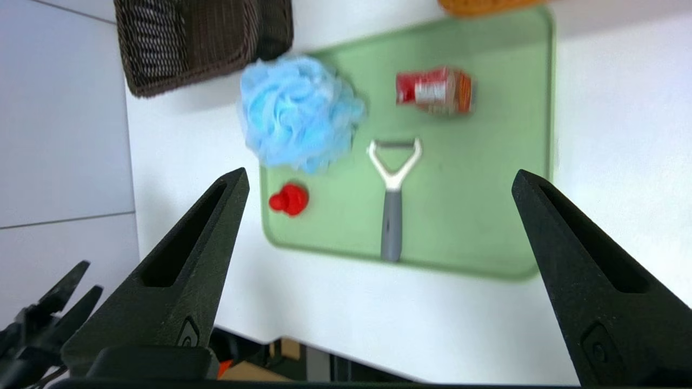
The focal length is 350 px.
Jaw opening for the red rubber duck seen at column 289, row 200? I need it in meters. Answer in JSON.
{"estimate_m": 0.045}
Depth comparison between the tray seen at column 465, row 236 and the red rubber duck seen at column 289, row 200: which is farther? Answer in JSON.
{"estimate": "red rubber duck"}
